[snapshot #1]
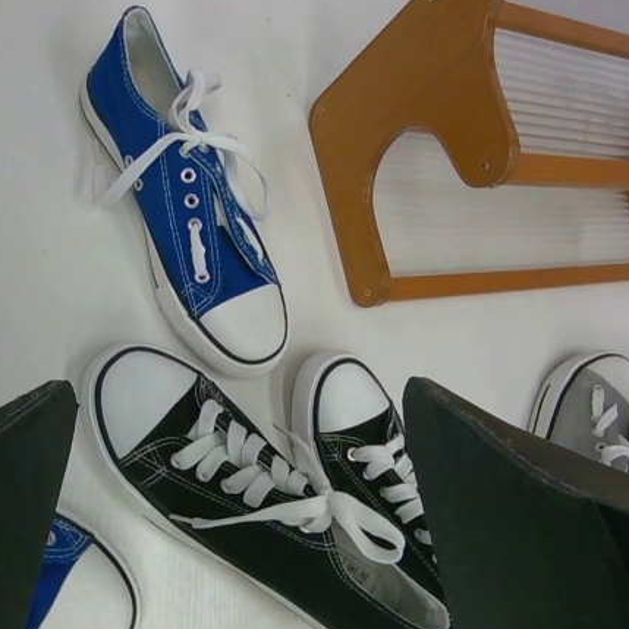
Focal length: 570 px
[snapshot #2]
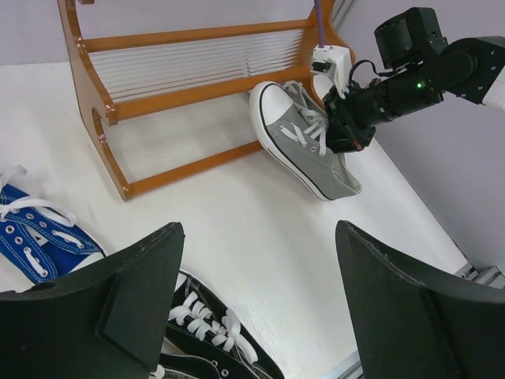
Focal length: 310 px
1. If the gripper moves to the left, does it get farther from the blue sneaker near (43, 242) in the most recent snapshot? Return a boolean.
False
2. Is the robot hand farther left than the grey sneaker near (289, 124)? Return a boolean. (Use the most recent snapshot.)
True
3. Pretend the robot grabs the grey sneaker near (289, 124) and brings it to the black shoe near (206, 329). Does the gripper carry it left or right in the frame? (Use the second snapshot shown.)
Left.
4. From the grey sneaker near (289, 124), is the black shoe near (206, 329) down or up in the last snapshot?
Down.
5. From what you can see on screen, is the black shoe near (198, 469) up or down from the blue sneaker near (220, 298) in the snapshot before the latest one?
Down.
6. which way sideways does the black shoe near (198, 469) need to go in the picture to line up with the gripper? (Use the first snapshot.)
Right.
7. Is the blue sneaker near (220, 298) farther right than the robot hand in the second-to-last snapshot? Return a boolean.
False
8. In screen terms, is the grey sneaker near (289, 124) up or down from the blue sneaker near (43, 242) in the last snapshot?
Up.
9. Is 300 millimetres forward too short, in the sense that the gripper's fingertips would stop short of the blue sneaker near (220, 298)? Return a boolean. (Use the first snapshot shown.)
False
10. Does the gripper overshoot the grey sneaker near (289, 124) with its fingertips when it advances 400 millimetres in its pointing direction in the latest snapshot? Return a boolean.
True
